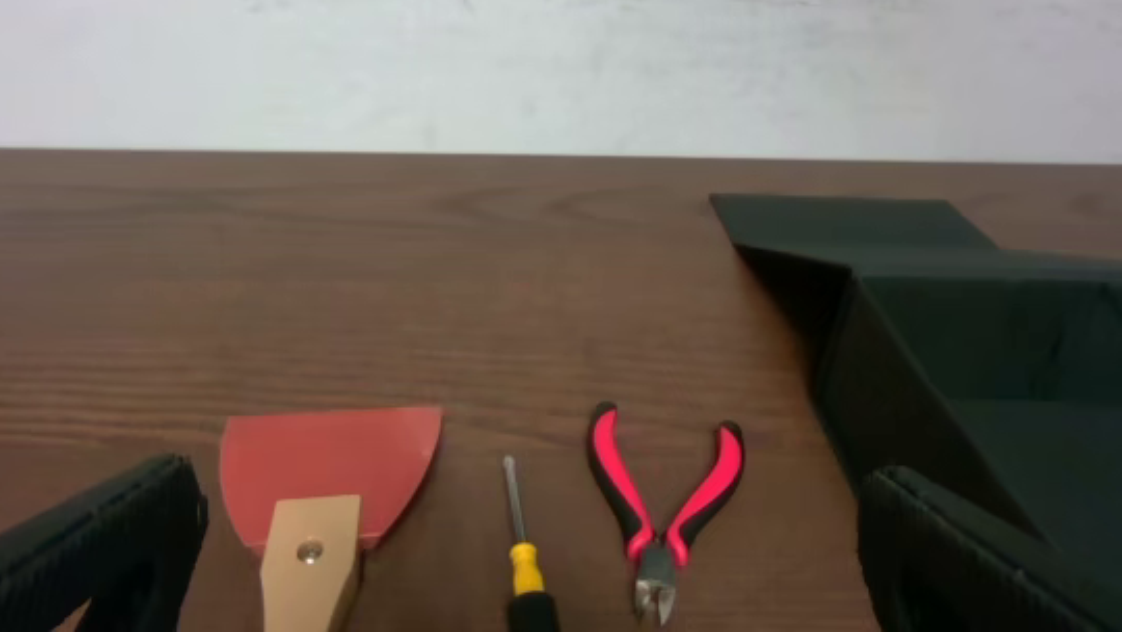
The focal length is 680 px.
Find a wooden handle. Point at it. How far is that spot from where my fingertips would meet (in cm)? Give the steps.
Where the fingertips would meet: pixel (529, 498), depth ≈ 9.5 cm
Wooden handle: pixel (310, 558), depth ≈ 25.6 cm
Forward = object depth - fingertip depth = 25.6 - 9.5 = 16.1 cm
Right of the fingertips ≈ -8.5 cm
Down from the fingertips ≈ 8.0 cm
Total distance = √(forward² + right² + down²) = √(16.1² + (-8.5)² + 8.0²) = 19.9 cm
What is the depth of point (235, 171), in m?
0.593
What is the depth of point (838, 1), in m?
0.605
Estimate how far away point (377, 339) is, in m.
0.392
